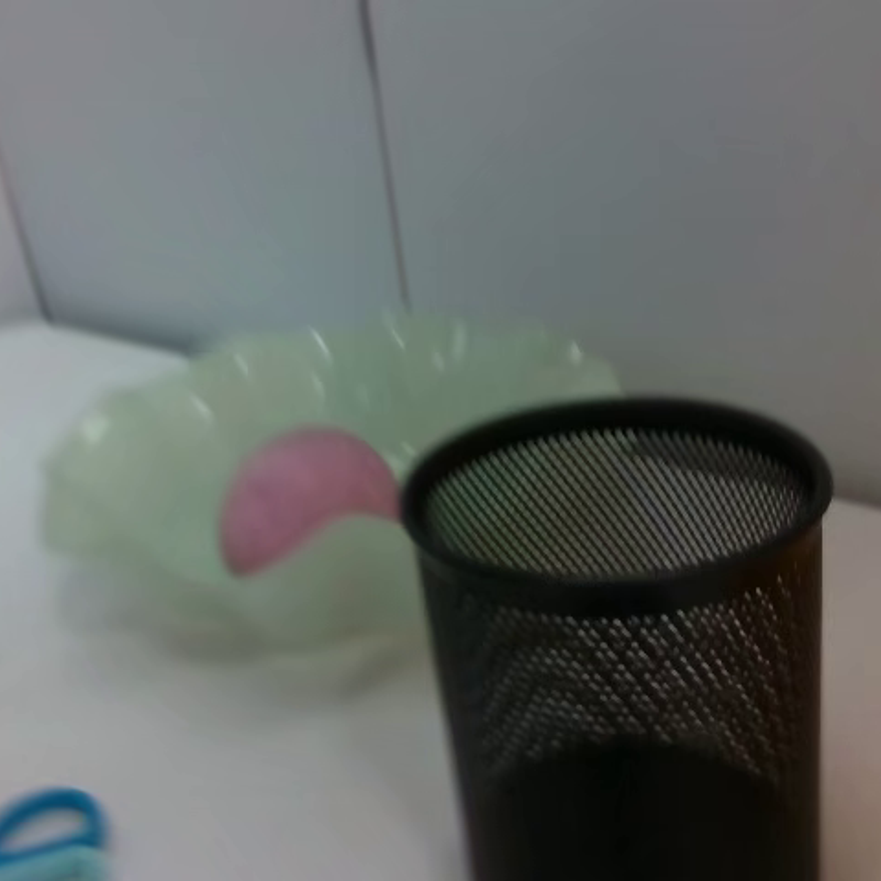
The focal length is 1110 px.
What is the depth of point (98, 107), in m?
0.70
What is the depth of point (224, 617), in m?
0.36
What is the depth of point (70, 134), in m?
0.74
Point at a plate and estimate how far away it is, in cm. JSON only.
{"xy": [144, 494], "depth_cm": 45.1}
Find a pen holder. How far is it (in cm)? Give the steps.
Pixel: (617, 624)
Edge pixels: (432, 639), (821, 639)
Span in the image = 821 − 432 = 389 px
Actual span ≈ 7.4 cm
Depth = focal length × actual span / span in the image = 1110 × 7.4 / 389 = 21.1 cm
